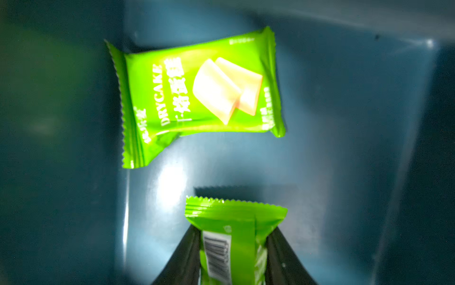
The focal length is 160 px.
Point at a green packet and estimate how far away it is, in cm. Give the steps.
Location: (204, 87)
Edges: (121, 105), (276, 84)
Span in the image = √((276 - 121)² + (105 - 84)²) = 156 px
Real span ≈ 7.7 cm
Depth = focal length · real span / span in the image = 160 · 7.7 / 156 = 7.9 cm
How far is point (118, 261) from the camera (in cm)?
9.4
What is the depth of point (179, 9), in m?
0.083
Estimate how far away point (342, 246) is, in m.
0.102
